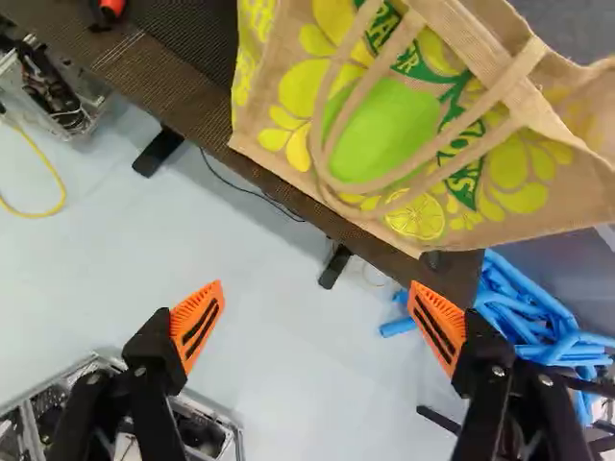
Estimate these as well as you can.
**Question:** How much further from the camera does the bag at (384, 133) appear to be than the surface at (423, 84)? (in centimeters)
**Answer:** About 4.7 centimetres.

**Question:** In this photo, does the surface at (270, 290) lie less than 200 centimetres from the point the shot was taken from?
**Answer:** Yes.

**Question:** Need the farther of the surface at (241, 240) and the surface at (515, 270) from the camera.
**Answer:** The surface at (515, 270).

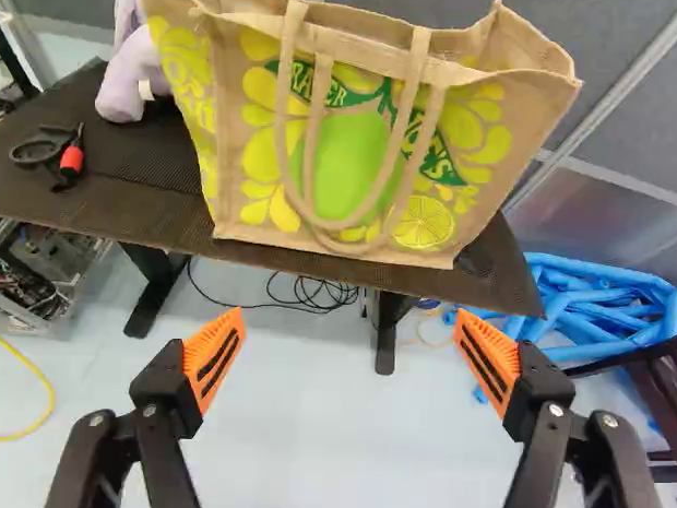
**Question:** How much further from the camera does the dark worktop at (101, 198) appear to be than the bag at (353, 153)? (in centimeters)
**Answer:** About 5.8 centimetres.

**Question:** In this photo, does the purple soft toy at (127, 87) lie less than 26 centimetres from the point the shot was taken from?
**Answer:** No.

**Question:** Need the farther of the surface at (277, 300) and the surface at (448, 79) from the camera.
**Answer:** The surface at (277, 300).

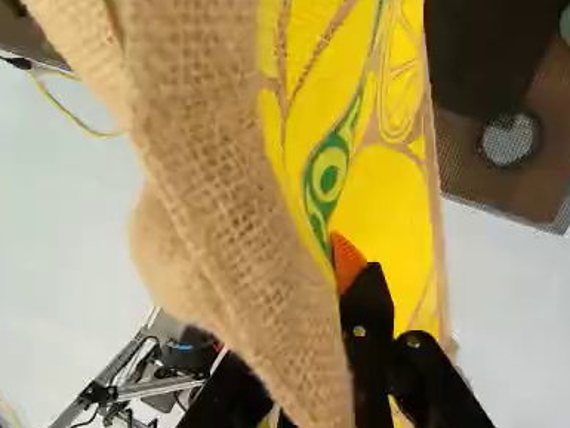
**Question:** How much further from the camera does the surface at (490, 301) appear to be than the surface at (418, 422)? (in centimeters)
**Answer:** About 103.3 centimetres.

**Question:** In this photo, does the surface at (74, 302) lie less than 200 centimetres from the point the shot was taken from?
**Answer:** Yes.

**Question:** Need the farther of the surface at (518, 179) and the surface at (290, 390) from the camera.
**Answer:** The surface at (518, 179).

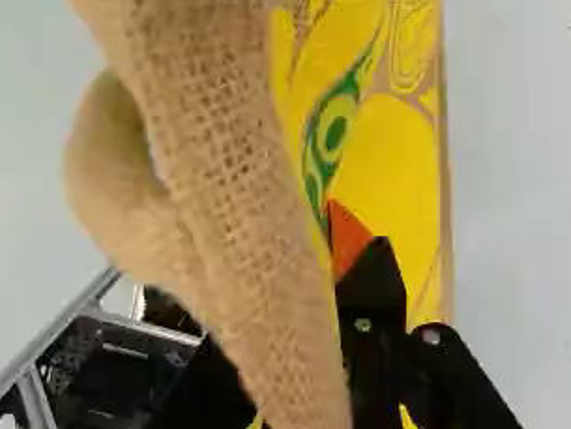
**Question:** How much further from the camera does the surface at (553, 193) appear to be than the surface at (360, 257)? (in centimeters)
**Answer:** About 61.8 centimetres.

**Question:** In this photo, does the surface at (0, 178) lie less than 40 centimetres from the point the shot was taken from?
**Answer:** No.

**Question:** Need the farther of the surface at (498, 349) and the surface at (317, 399) from the camera.
**Answer:** The surface at (498, 349).

